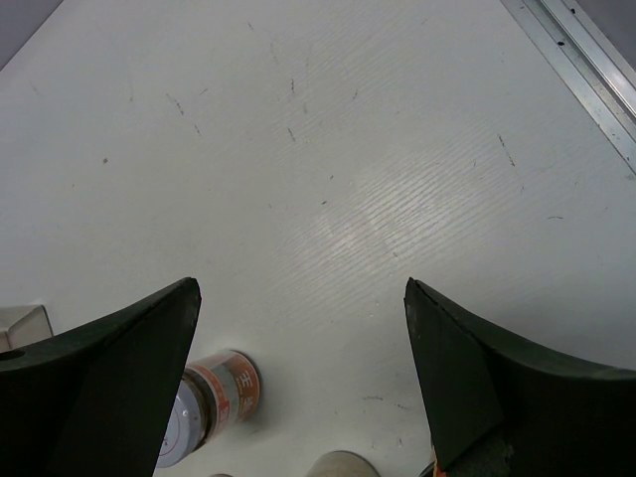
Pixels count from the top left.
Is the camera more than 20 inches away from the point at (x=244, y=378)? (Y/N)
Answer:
N.
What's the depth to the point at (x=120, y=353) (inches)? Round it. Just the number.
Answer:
4
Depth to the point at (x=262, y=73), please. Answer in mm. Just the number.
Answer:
357
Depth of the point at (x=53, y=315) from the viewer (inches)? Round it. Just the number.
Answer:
18
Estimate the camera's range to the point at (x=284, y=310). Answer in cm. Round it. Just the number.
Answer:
34
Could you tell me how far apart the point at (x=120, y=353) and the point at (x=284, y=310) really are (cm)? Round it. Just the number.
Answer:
25
